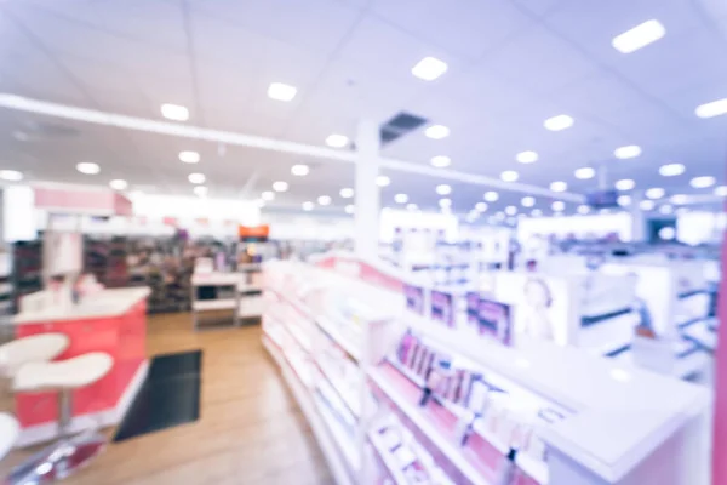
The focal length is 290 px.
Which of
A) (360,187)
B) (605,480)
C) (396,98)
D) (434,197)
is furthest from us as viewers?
(434,197)

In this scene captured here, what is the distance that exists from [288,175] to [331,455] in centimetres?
666

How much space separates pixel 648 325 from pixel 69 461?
4855 millimetres

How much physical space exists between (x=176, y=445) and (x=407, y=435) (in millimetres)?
2074

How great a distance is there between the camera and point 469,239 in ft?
33.7

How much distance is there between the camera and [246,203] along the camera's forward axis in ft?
43.4

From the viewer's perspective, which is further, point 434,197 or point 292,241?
point 434,197

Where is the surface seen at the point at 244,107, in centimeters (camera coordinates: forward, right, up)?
(385, -159, 180)

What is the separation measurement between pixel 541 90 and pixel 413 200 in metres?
8.95

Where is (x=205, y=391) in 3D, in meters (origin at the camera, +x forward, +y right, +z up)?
(3.25, -1.78, -1.67)

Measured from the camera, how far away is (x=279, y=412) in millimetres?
2883

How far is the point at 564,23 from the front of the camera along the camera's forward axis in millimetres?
2264

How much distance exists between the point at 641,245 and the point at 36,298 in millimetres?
9796

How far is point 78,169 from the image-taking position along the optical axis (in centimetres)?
706

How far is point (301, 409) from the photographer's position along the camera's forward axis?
295 centimetres

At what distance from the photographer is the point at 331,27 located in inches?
92.0

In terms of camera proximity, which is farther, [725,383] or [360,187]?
[360,187]

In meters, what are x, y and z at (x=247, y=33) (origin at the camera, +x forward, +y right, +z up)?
(2.42, -0.97, 1.75)

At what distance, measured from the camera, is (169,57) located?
2.76 m

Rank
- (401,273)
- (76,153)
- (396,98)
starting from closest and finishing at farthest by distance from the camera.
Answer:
1. (401,273)
2. (396,98)
3. (76,153)

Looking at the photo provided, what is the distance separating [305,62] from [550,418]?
3.26 metres

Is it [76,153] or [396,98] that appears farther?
[76,153]

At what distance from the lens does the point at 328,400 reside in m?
2.43
